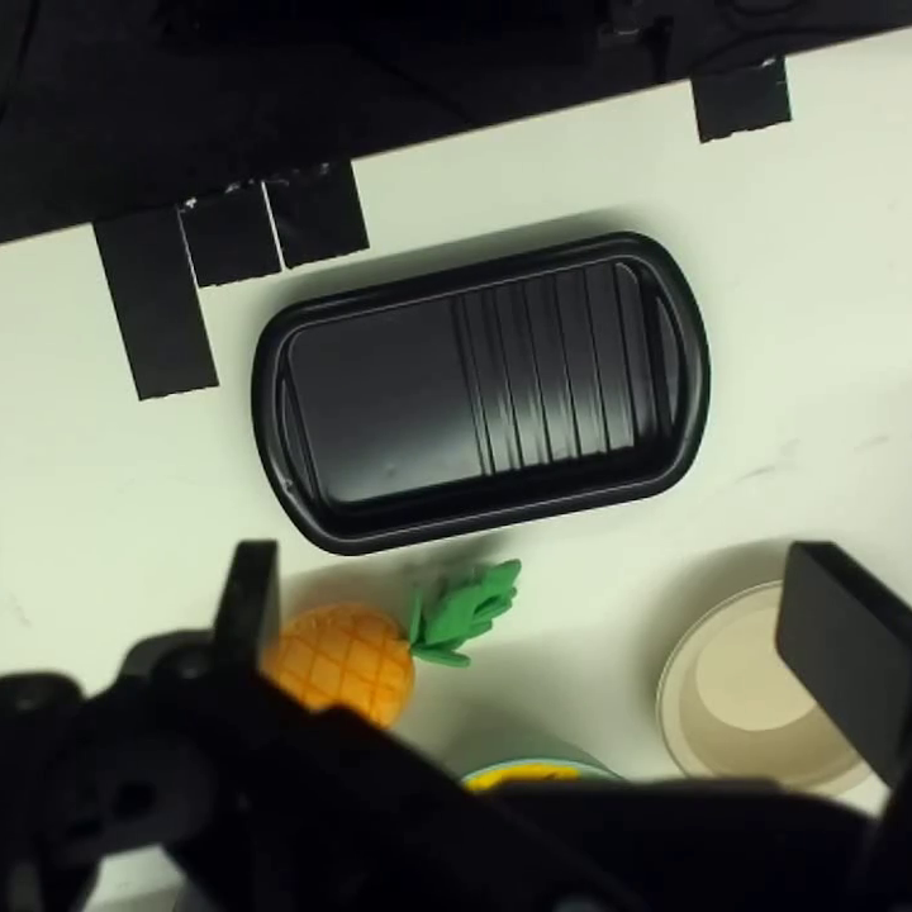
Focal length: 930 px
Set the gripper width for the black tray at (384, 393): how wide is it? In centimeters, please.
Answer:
About 15.5 centimeters.
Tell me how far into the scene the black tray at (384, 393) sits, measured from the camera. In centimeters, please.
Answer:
About 55.1 centimeters.
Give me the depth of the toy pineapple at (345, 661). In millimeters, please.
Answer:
About 534 millimeters.
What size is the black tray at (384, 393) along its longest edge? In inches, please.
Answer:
About 10.4 inches.
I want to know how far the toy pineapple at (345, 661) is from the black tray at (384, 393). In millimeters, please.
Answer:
About 158 millimeters.
